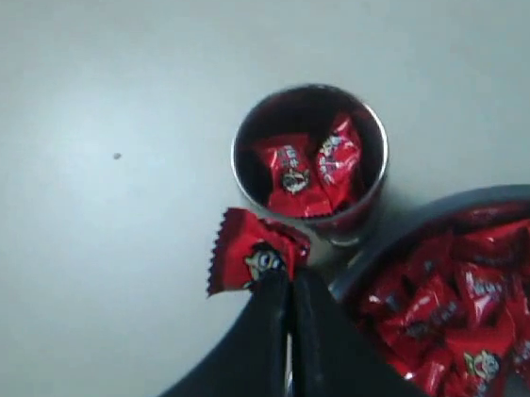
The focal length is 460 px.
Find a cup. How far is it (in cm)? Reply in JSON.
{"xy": [305, 108], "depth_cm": 21.9}
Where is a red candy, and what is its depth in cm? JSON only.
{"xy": [338, 157], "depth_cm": 21.1}
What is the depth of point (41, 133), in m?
0.303
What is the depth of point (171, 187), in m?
0.279
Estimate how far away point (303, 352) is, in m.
0.085
